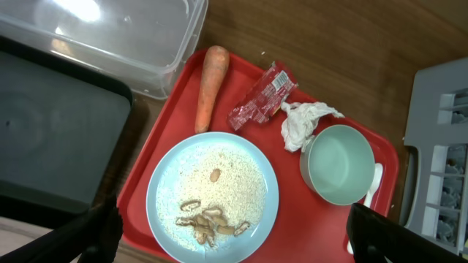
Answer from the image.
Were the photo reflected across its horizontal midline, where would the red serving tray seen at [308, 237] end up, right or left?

right

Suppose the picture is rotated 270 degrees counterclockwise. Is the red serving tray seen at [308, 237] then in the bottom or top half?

bottom

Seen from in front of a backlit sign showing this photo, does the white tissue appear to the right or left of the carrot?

right

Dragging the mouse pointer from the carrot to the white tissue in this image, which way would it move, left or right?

right

